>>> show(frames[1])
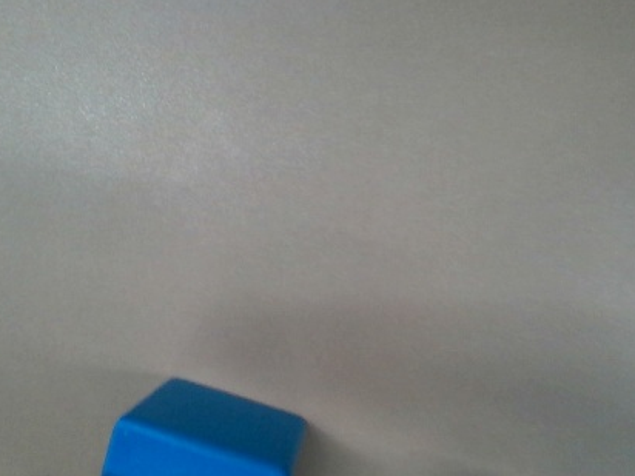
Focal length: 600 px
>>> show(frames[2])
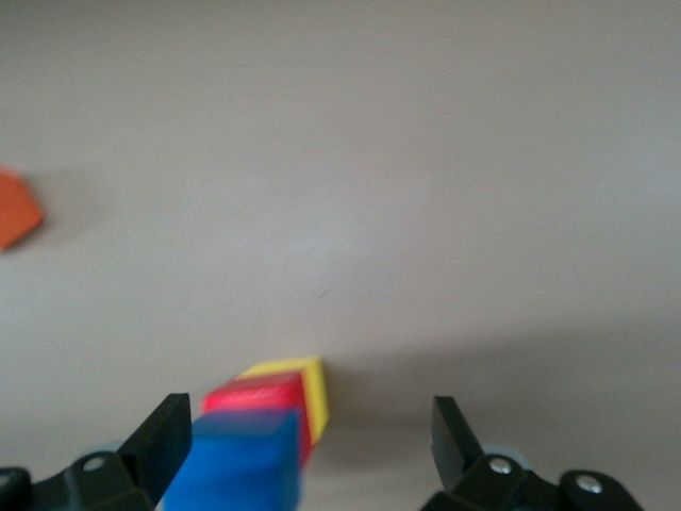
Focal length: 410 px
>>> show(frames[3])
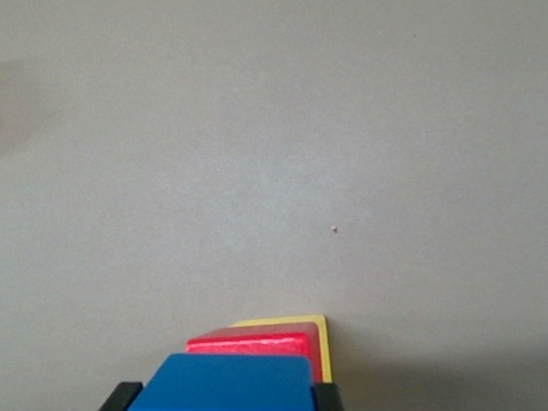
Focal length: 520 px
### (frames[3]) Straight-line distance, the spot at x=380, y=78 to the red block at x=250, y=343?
It's about 180 mm.

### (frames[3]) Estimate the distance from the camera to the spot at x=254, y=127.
313 mm or so.

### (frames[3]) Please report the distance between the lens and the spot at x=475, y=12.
Roughly 299 mm.

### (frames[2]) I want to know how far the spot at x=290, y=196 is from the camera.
That's 328 mm.

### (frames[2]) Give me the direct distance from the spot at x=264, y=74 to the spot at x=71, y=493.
I get 320 mm.

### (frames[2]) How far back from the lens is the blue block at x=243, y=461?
Approximately 169 mm.

